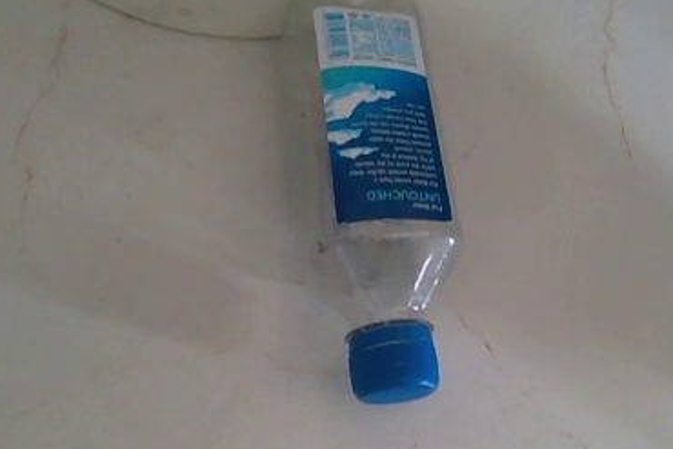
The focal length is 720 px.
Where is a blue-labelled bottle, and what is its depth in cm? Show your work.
Position in the image: (355, 59)
Edge pixels: (322, 197), (446, 174)
Size in pixels = sqrt((446 - 322)^2 + (197 - 174)^2) = 126 px
Physical size: about 4.4 cm
Depth = focal length * physical size / size in pixels = 720 * 4.4 / 126 = 25.1 cm
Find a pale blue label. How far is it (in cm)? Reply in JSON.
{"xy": [379, 106], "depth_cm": 25.2}
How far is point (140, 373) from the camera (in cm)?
25.1
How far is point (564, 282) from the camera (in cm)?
31.2
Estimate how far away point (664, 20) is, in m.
0.388
